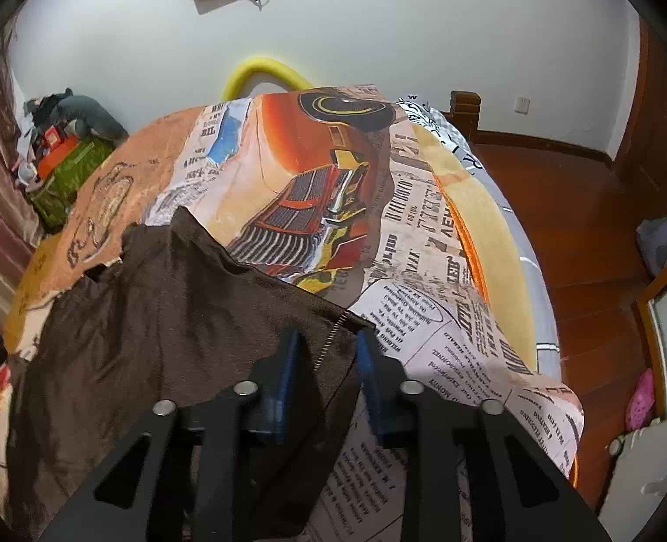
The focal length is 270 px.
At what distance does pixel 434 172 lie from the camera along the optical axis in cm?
28.0

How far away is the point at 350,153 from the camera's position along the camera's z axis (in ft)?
0.989

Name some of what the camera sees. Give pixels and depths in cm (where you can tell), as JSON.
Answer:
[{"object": "printed cover", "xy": [376, 227], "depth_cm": 23.3}, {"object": "yellow hoop", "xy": [267, 74]}]

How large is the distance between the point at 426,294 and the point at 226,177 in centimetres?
27.6

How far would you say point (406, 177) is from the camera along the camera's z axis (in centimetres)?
27.5

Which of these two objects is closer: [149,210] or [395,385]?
[395,385]

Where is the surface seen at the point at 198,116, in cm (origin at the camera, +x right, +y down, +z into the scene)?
(-26.9, -31.4, 42.8)

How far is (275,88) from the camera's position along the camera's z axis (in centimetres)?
100.3

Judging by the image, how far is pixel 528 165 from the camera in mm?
1057

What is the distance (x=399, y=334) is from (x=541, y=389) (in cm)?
8.0

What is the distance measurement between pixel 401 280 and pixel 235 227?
0.447 feet

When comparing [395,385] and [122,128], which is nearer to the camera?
[395,385]

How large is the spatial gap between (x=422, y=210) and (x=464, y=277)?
0.084 metres

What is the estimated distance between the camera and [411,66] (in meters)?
0.897

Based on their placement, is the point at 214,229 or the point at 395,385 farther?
the point at 214,229

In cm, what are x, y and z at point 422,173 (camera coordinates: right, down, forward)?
(10.1, -11.0, 27.9)

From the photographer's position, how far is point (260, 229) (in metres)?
0.211

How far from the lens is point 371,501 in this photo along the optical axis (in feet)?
0.232
